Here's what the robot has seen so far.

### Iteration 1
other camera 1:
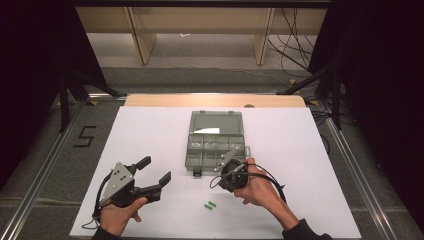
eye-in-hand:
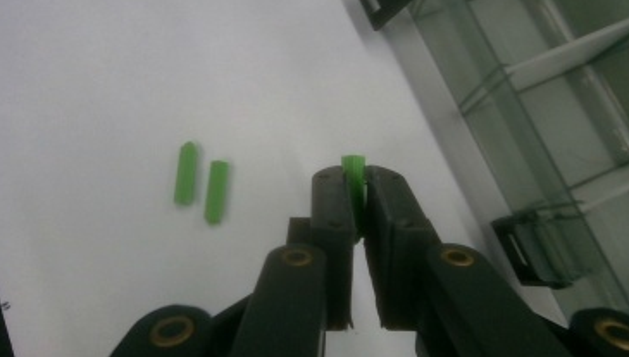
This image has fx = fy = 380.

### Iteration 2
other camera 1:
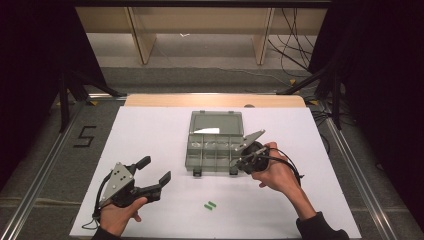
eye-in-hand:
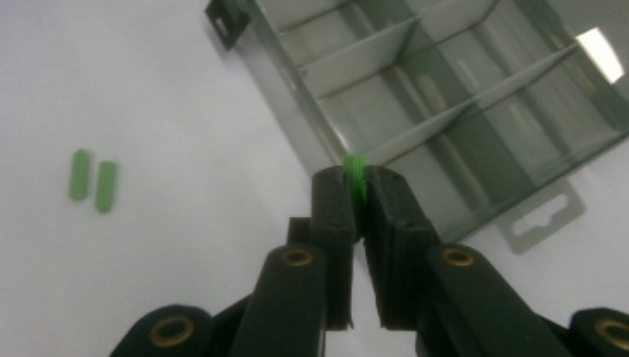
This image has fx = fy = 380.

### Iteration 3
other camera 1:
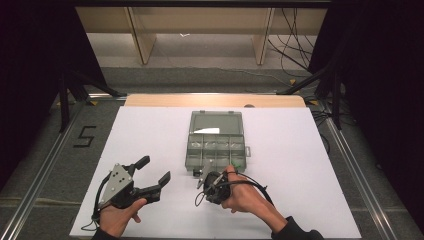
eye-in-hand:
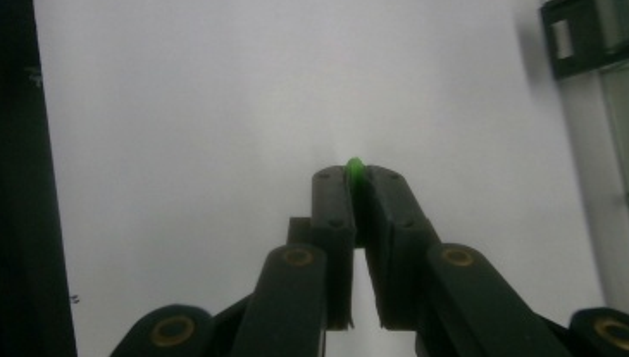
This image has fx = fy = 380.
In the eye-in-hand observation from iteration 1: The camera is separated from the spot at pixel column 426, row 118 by one hundred fifty-eight millimetres.
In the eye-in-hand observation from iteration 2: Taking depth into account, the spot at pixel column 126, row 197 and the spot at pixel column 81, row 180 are twenty-three millimetres apart.
